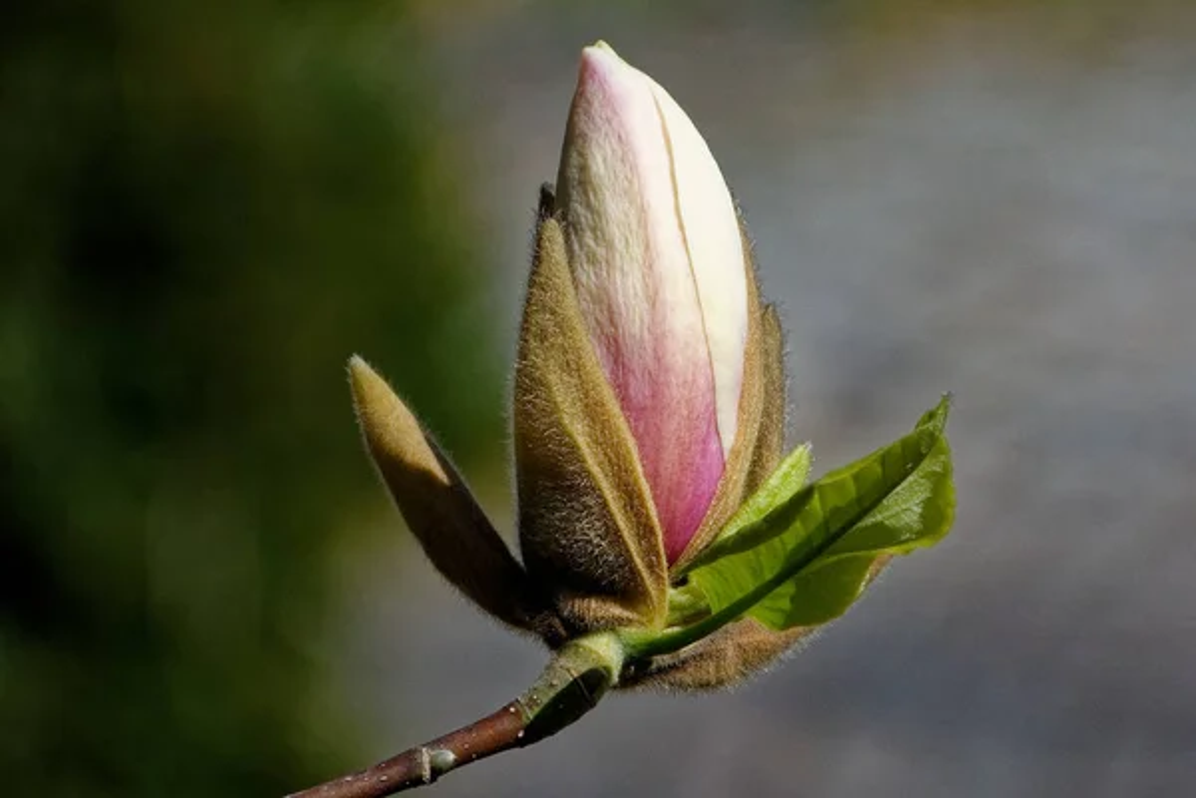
gripper aperture needed for the green leaf near (830, 531)? Tell me briefly. -> Best guess: 1.6 cm.
